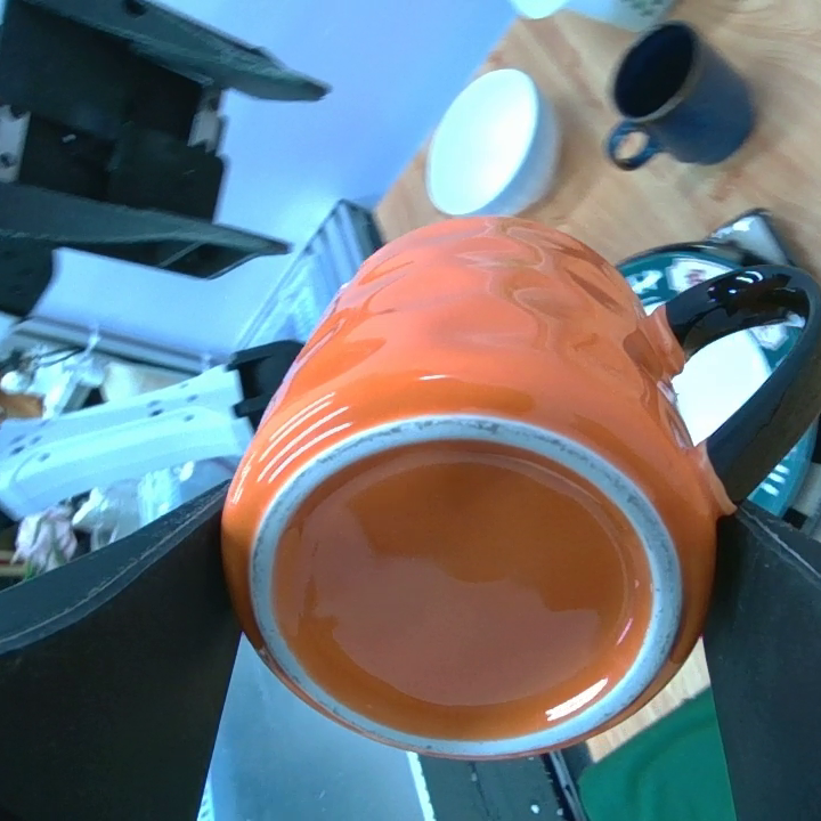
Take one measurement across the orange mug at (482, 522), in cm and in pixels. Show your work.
True size ≈ 10.0 cm
Edges: (367, 734), (618, 273)
Apparent size = √((618 − 367)² + (734 − 273)²) = 525 px
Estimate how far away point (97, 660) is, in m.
0.085
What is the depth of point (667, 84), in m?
0.480
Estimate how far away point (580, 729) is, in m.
0.125
